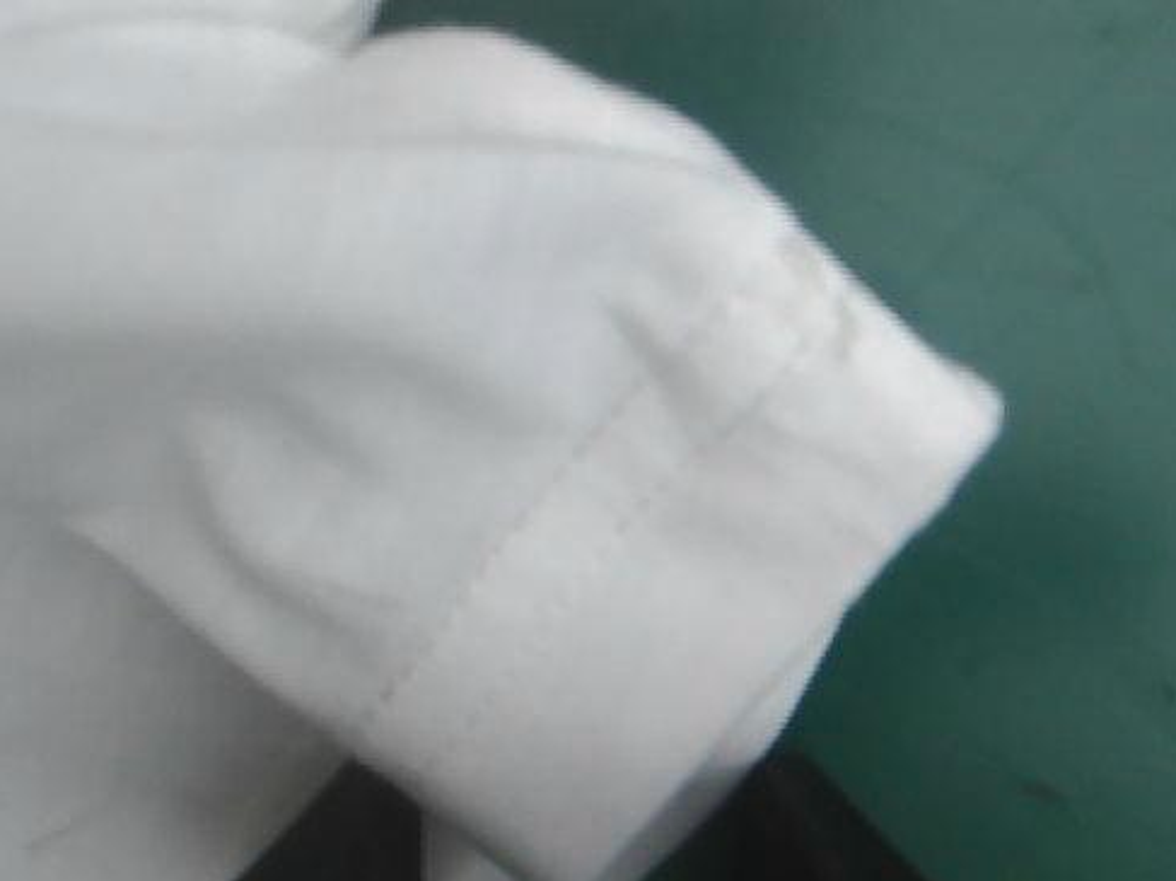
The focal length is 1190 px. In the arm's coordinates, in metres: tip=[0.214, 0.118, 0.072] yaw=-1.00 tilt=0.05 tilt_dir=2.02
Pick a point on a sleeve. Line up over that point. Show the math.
Sleeve: at (414, 351)
Where the gripper would land: (583, 836)
Error right in the picture ≈ -0.013 m
Error up in the picture ≈ 0.054 m
Picture right, in the arm's axes = (cos(yaw), sin(yaw)) = (cos(-1.00), sin(-1.00)) = (0.540, -0.841)
Picture up, in the arm's axes = (-sin(yaw), cos(yaw)) = (0.841, 0.540)
Move = error right × picture right + error up × picture up = -0.013 × (0.540, -0.841) + 0.054 × (0.841, 0.540) = (0.038, 0.040) m
Target = tip + move = (0.214, 0.118) + (0.038, 0.040) = (0.252, 0.158) m
Length of the move = √(0.038² + 0.040²) = 0.055 m
Lined up before moving (within 0.02 m)? 0.055 ≥ 0.02, so no
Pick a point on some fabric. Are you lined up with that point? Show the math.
Fabric: at (290, 404)
Where the gripper would land: (583, 836)
Error right in the picture ≈ -0.022 m
Error up in the picture ≈ 0.050 m
Picture right, in the arm's axes = (cos(yaw), sin(yaw)) = (cos(-1.00), sin(-1.00)) = (0.540, -0.841)
Picture up, in the arm's axes = (-sin(yaw), cos(yaw)) = (0.841, 0.540)
Move = error right × picture right + error up × picture up = -0.022 × (0.540, -0.841) + 0.050 × (0.841, 0.540) = (0.030, 0.046) m
Target = tip + move = (0.214, 0.118) + (0.030, 0.046) = (0.244, 0.164) m
Length of the move = √(0.030² + 0.046²) = 0.055 m
Lined up (within 0.02 m)? 0.055 ≥ 0.02, so no
